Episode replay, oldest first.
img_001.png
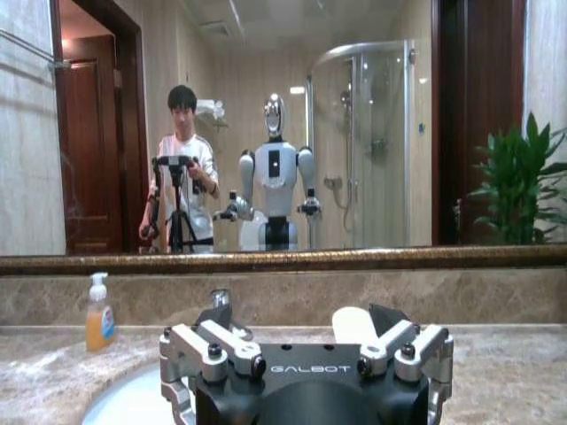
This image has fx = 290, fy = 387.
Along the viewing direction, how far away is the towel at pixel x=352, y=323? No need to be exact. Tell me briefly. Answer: 0.7 m or so.
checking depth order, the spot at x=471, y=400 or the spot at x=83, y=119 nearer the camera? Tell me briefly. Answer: That's the spot at x=471, y=400.
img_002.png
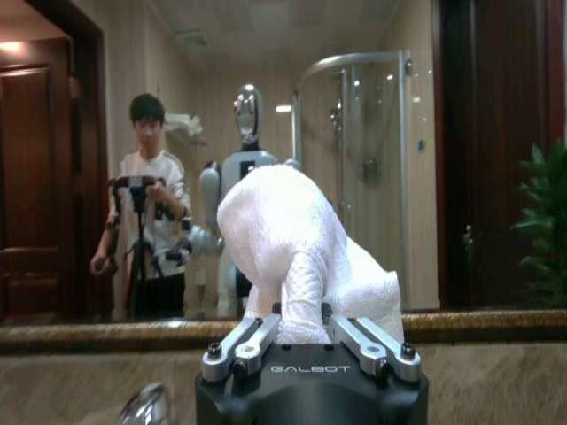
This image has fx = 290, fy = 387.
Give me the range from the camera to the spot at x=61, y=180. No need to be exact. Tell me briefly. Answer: The spot at x=61, y=180 sits about 2.0 m away.
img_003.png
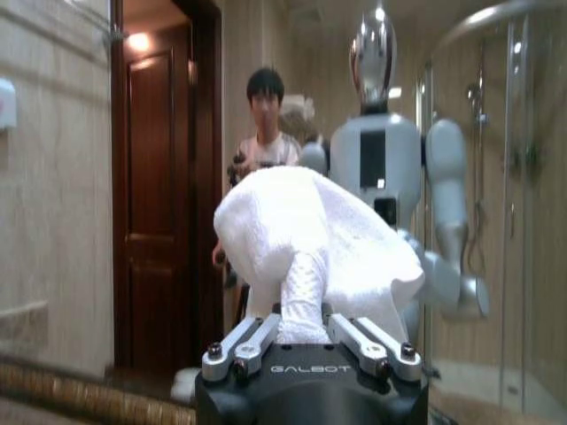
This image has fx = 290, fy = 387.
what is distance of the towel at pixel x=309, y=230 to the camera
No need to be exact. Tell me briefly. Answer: 0.2 m or so.
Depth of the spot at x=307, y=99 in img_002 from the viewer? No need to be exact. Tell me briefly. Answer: The spot at x=307, y=99 in img_002 sits about 2.8 m away.
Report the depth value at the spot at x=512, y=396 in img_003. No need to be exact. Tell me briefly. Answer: 2.0 m or so.
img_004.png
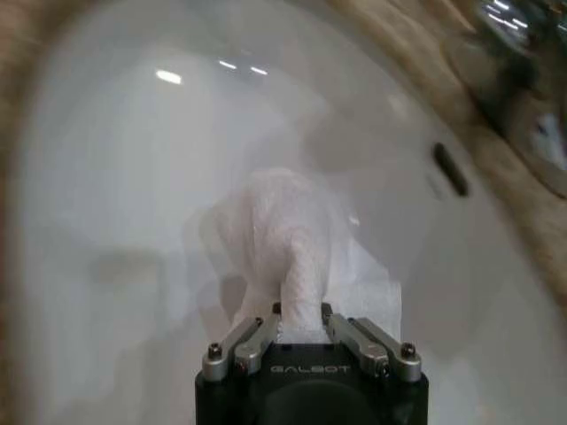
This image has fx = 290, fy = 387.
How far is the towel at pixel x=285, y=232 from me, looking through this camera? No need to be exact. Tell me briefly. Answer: Depth: 0.2 m.
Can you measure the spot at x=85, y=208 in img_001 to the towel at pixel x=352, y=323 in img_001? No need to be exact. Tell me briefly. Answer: Somewhere around 2.4 m.
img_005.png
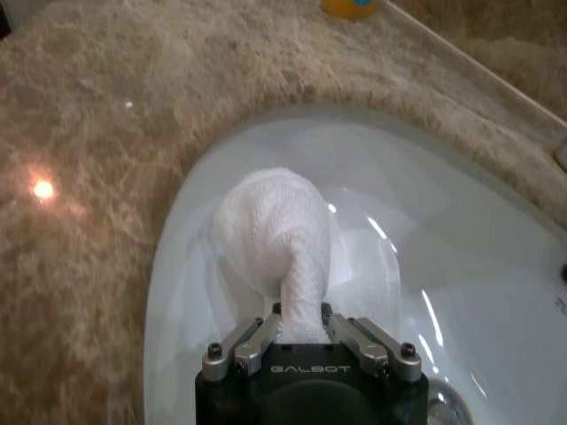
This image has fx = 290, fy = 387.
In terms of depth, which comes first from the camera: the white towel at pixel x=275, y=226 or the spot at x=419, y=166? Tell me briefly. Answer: Pretty sure it's the white towel at pixel x=275, y=226.
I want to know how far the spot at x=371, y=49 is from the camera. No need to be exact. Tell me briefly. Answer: Somewhere near 0.4 m.
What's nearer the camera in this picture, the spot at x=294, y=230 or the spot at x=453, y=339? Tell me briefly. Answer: It looks like the spot at x=294, y=230 is nearer.
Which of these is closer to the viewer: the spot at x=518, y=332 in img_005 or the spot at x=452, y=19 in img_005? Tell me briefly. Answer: The spot at x=518, y=332 in img_005 is nearer.
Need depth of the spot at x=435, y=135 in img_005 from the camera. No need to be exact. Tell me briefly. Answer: 0.3 m.
